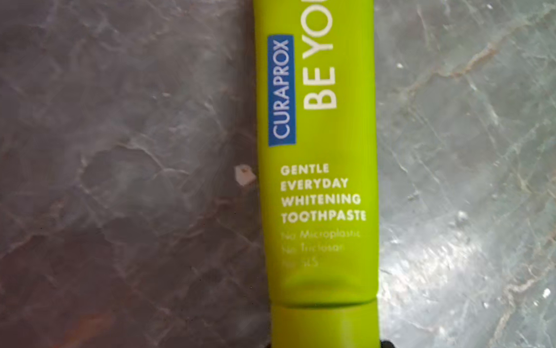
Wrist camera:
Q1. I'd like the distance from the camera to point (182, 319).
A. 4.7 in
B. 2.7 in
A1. A. 4.7 in

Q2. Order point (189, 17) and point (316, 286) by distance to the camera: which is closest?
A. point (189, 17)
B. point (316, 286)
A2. B. point (316, 286)

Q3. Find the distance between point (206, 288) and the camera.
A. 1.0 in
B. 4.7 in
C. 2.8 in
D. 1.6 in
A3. B. 4.7 in

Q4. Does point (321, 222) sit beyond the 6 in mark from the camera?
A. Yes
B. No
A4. B. No

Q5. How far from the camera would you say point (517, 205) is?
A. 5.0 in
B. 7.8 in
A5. A. 5.0 in

